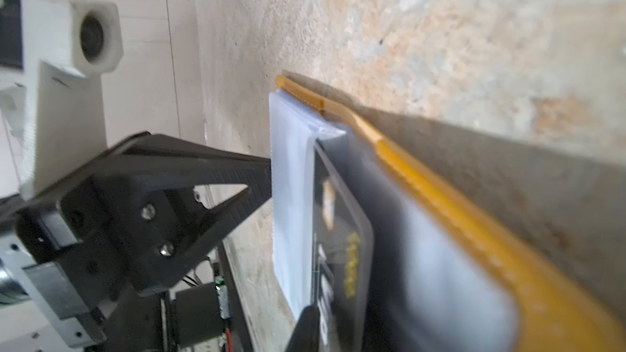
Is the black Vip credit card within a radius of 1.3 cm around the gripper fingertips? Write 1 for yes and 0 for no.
0
